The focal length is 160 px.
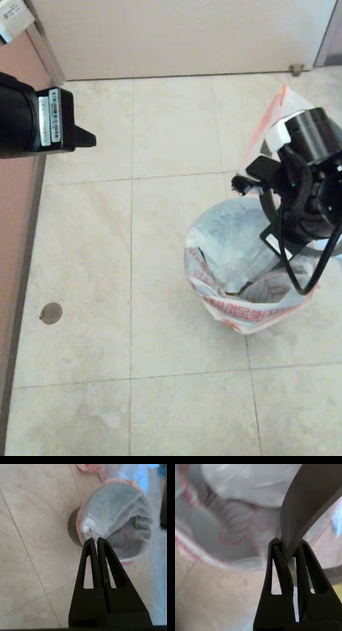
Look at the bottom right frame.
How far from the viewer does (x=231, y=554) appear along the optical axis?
0.253 metres

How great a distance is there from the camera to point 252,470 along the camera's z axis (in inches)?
9.72

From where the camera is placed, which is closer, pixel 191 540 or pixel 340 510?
pixel 191 540

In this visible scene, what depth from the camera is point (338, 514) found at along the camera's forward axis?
1.532 ft

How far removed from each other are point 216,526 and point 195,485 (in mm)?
66

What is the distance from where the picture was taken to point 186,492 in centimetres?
24.1

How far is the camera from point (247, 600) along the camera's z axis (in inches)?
25.14

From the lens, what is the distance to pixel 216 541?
0.862 ft

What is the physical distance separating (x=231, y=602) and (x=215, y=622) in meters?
0.118

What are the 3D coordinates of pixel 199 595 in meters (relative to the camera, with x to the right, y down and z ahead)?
(-0.206, 0.172, 0.609)

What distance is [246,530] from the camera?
0.908 ft

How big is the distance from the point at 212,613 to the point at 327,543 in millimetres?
506

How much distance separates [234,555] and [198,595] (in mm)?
426

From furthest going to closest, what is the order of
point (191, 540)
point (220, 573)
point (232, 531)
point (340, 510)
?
1. point (220, 573)
2. point (340, 510)
3. point (232, 531)
4. point (191, 540)

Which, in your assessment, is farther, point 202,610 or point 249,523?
point 202,610

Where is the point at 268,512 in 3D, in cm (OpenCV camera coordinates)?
(1.6, -5.9, 27.8)

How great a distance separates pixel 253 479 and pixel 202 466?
0.243ft

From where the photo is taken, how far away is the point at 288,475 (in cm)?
23.7

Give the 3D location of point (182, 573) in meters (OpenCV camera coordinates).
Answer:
(-0.247, 0.086, 0.566)

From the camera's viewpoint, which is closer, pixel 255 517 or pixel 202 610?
pixel 255 517

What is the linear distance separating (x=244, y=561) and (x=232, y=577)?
359 millimetres

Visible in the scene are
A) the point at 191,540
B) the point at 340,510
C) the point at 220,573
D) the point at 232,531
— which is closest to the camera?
the point at 191,540

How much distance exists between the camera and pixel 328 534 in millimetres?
556
